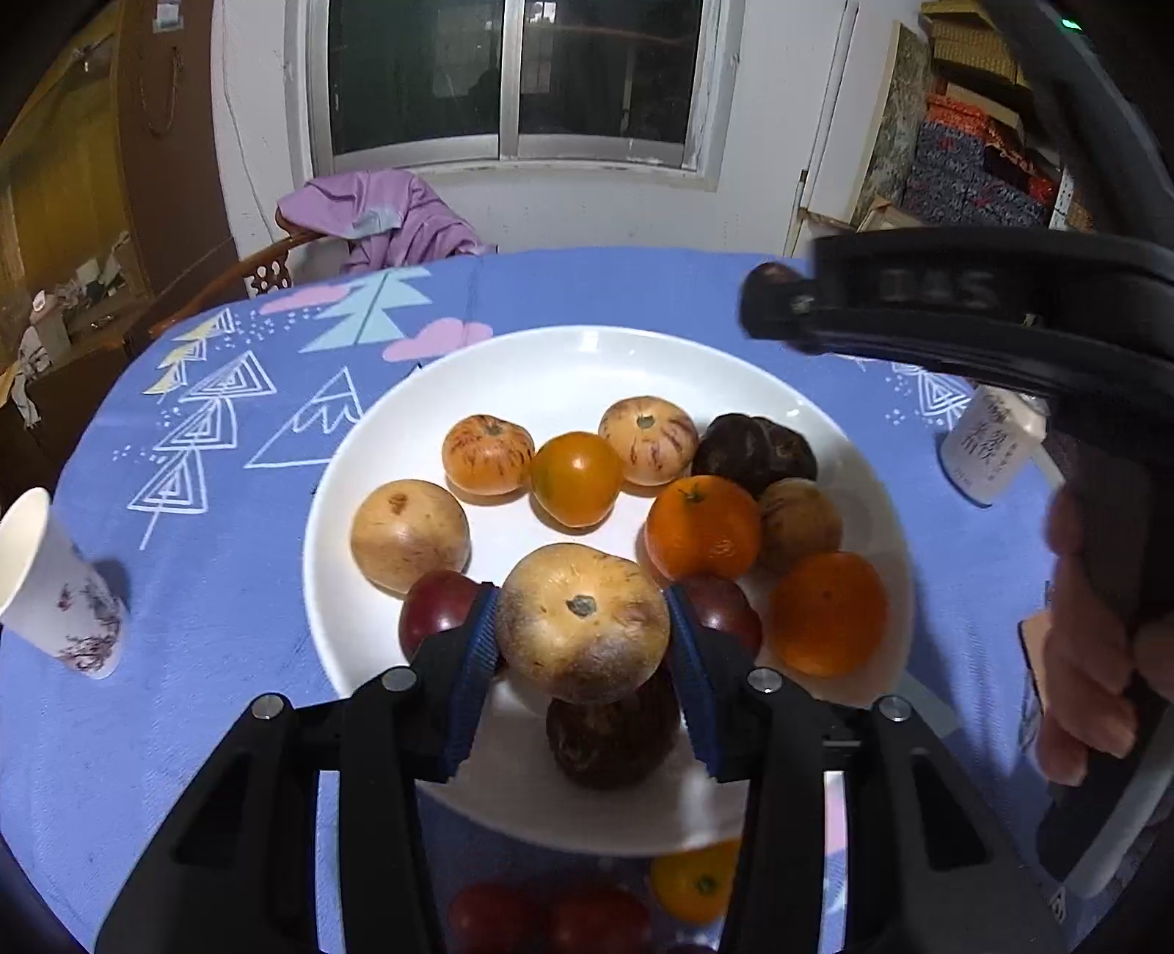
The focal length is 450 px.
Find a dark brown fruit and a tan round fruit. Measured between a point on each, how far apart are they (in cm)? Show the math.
Dark brown fruit: at (608, 742), depth ≈ 11.3 cm
Tan round fruit: at (582, 621), depth ≈ 10.0 cm
Offset in the image plane ≈ 4.2 cm
Depth offset = 11.3 − 10.0 = 1.3 cm
Total distance = √(offset in the image plane² + depth offset²) = √(4.2² + 1.3²) = 4.4 cm
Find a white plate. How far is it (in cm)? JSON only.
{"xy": [513, 382], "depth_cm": 23.9}
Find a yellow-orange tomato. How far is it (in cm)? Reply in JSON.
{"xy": [577, 478], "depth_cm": 17.5}
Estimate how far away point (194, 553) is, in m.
0.171
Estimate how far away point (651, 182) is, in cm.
102.2
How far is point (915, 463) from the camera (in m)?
0.255
